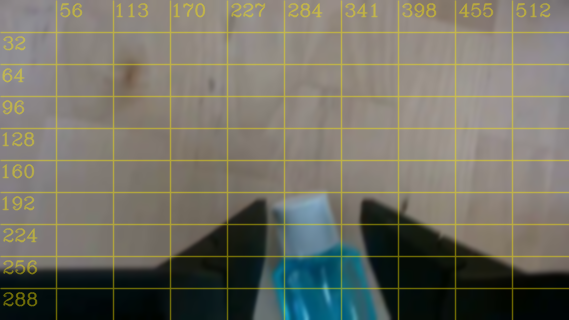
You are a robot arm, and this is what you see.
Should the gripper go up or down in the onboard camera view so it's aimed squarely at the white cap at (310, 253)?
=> down
